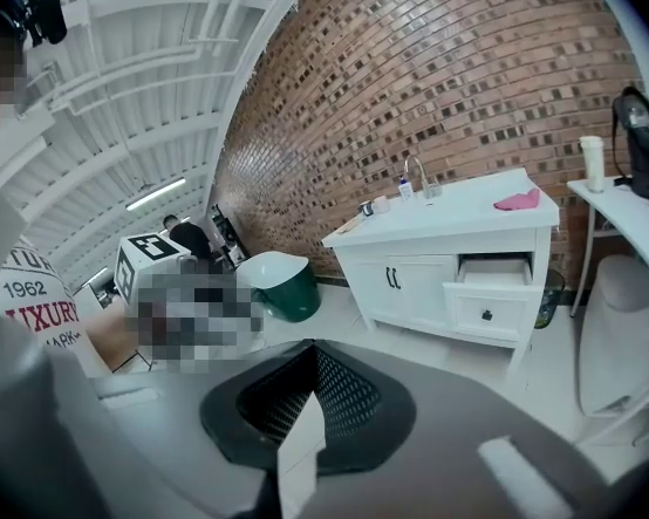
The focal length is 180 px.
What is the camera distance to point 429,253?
28.75 inches

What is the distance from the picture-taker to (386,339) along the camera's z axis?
114.8cm

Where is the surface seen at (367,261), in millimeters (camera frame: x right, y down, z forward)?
(248, 14, 1013)

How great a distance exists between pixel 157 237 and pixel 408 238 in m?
0.83

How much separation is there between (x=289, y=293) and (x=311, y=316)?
352mm

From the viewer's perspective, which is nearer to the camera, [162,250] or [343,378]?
[343,378]

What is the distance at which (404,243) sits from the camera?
0.79m

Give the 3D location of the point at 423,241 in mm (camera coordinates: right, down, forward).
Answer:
(437, -75, 726)

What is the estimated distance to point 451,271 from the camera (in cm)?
68.7

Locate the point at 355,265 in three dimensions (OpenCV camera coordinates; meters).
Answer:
(0.193, 0.037, 1.093)

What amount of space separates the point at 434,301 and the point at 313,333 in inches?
43.81

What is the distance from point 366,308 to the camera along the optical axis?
121.4 cm

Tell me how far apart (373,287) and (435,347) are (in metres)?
0.53

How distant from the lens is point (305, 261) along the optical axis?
1.86 meters

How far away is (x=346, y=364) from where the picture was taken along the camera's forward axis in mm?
79

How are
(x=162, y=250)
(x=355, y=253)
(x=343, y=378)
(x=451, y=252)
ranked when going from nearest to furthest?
1. (x=343, y=378)
2. (x=162, y=250)
3. (x=451, y=252)
4. (x=355, y=253)

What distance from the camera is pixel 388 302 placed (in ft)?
3.42

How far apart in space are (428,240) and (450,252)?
10.6cm

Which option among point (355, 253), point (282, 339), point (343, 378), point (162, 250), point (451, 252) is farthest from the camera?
point (282, 339)

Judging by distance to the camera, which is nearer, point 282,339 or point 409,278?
point 409,278

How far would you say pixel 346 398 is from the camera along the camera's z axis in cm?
7.7

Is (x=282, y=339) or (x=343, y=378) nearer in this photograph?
(x=343, y=378)

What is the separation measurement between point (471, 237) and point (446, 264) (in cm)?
16.1
